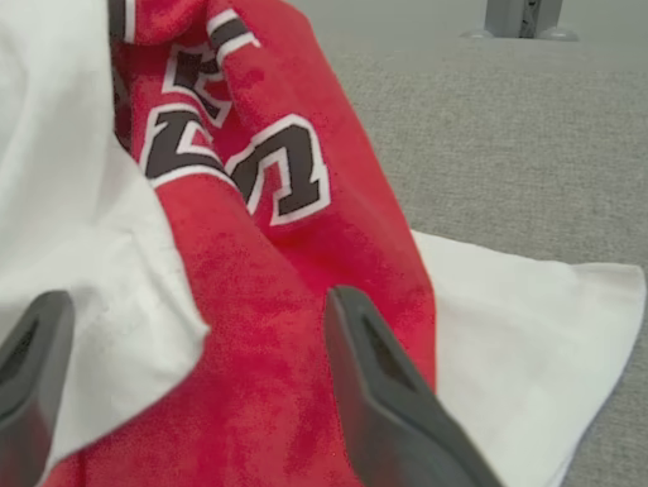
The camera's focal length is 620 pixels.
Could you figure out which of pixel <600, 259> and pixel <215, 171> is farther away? Pixel <600, 259>.
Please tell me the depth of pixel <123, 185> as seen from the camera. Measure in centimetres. About 11.6 cm.
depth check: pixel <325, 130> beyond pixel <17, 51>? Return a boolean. True
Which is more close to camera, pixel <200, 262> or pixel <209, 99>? Pixel <200, 262>.
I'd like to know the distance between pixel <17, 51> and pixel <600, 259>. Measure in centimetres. About 18.7 cm.
